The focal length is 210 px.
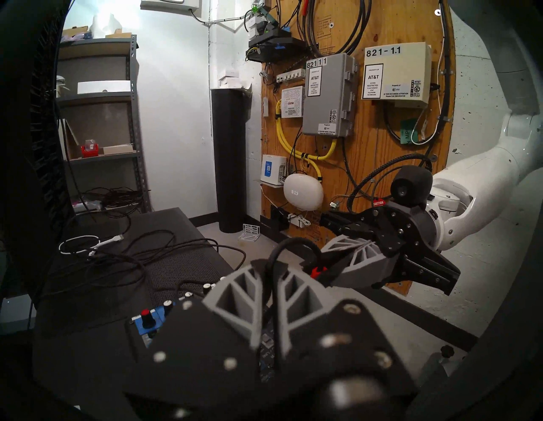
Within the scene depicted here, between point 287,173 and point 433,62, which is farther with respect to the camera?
point 287,173

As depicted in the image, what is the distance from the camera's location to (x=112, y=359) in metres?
0.186

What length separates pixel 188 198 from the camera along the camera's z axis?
1.880 metres

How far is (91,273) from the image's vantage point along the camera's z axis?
31.7 centimetres

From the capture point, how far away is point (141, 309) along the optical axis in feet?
0.866

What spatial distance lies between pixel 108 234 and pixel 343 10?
1381 mm

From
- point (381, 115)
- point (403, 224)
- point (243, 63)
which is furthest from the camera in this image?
point (243, 63)

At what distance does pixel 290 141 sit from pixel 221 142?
642 mm

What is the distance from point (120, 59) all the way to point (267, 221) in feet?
5.517

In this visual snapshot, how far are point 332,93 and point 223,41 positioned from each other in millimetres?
1345

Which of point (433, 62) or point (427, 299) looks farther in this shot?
point (427, 299)

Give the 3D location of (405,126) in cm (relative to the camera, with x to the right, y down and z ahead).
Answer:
(56.9, -34.7, 80.1)

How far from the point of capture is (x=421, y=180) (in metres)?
0.188

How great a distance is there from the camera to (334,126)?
0.930 metres

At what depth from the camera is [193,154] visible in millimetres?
1794

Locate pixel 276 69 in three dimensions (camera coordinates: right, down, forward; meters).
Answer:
(0.046, -0.927, 1.295)

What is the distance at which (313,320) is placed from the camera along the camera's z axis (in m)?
0.071

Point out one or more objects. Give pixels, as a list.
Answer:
- red band [315, 272]
